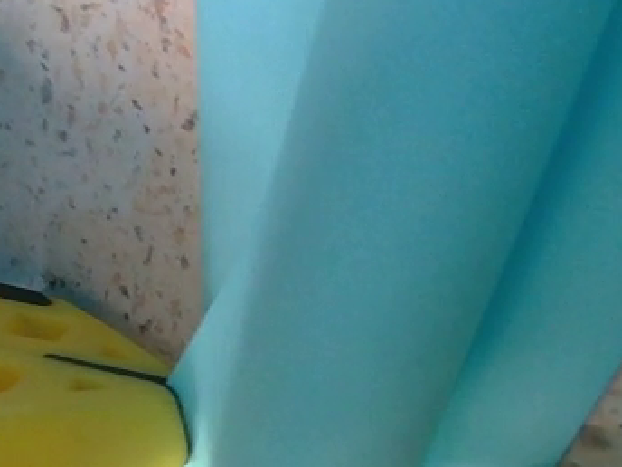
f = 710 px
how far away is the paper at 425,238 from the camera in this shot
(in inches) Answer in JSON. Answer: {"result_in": 3.2}
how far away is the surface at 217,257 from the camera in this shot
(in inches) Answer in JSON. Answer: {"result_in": 4.4}
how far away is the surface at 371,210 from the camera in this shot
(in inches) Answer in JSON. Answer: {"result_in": 3.2}
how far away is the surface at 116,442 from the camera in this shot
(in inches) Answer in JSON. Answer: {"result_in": 3.8}
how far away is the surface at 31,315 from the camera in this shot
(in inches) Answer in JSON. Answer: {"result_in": 4.7}
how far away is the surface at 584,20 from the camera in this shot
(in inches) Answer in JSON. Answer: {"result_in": 2.9}
